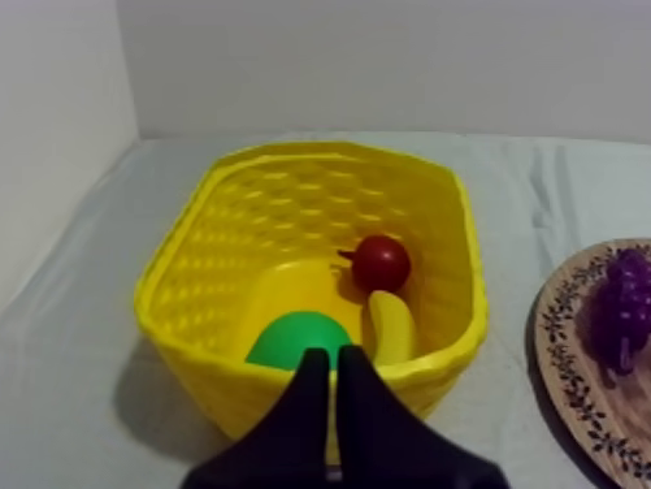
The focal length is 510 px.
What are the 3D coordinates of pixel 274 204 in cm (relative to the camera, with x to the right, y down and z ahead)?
(-4.2, -3.3, 41.8)

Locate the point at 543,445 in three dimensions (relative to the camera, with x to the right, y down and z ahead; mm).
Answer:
(139, 128, 280)

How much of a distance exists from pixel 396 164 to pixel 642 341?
0.237 m

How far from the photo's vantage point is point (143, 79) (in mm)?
666

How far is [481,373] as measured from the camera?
337mm

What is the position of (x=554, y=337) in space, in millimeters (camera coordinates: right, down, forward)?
(170, 69, 342)

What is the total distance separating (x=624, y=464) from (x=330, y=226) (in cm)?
29.7

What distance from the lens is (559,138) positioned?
0.621 metres

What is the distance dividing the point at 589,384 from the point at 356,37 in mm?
496

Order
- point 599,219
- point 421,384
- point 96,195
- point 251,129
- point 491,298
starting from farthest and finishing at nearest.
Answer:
point 251,129
point 96,195
point 599,219
point 491,298
point 421,384

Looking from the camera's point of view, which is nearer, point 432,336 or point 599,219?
point 432,336

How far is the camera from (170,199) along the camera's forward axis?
56.4cm

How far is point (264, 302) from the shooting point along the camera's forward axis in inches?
15.99

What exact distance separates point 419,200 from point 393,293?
0.077m

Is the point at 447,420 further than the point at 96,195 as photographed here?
No

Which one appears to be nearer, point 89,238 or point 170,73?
point 89,238

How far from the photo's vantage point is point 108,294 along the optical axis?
43.4 centimetres

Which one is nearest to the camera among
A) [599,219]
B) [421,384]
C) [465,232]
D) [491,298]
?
[421,384]

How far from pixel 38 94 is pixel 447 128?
20.16 inches

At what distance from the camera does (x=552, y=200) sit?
0.501 meters

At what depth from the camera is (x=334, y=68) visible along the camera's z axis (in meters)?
0.634

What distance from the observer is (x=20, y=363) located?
14.45 inches

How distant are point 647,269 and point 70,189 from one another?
0.596 m
